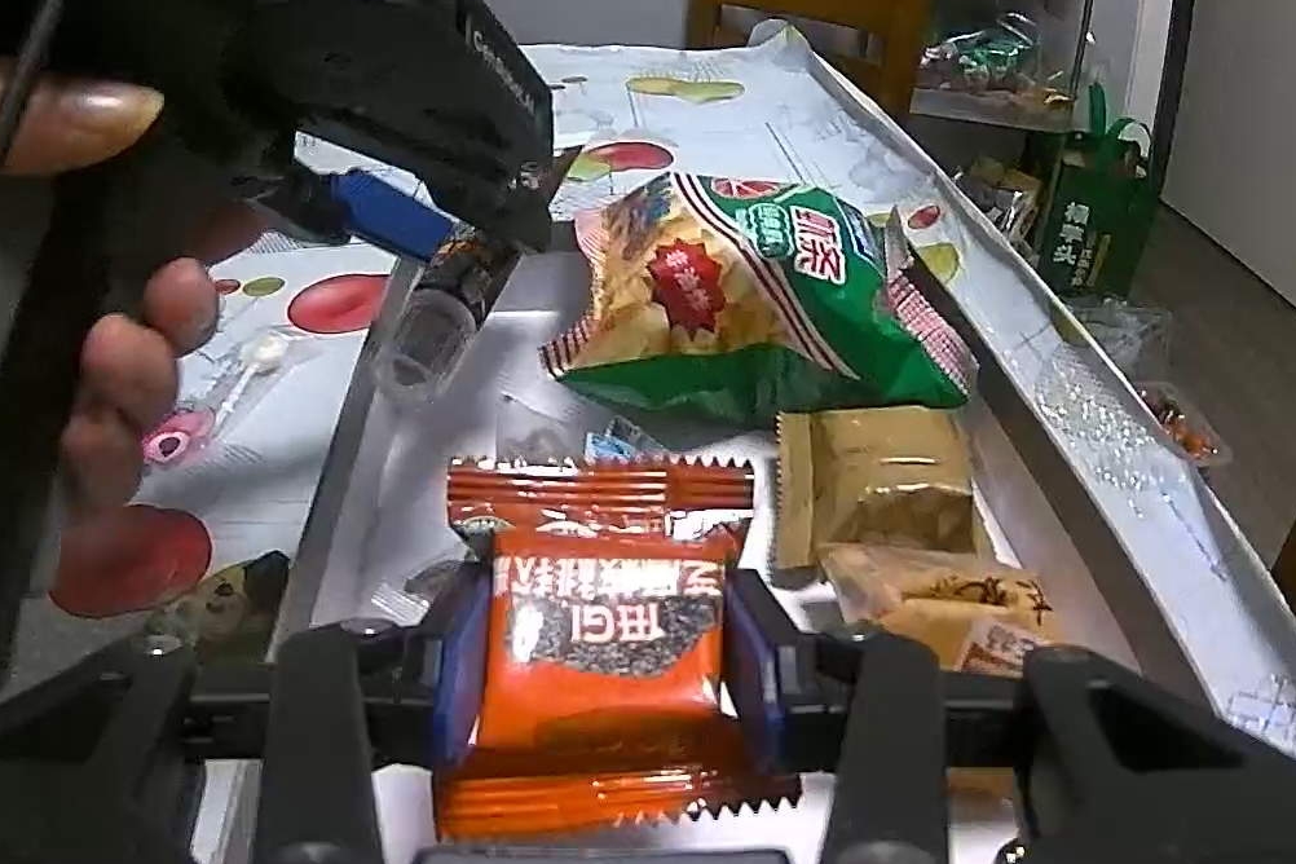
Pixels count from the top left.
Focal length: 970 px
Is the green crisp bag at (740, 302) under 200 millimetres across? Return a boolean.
true
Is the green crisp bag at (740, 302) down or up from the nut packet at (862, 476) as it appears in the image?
up
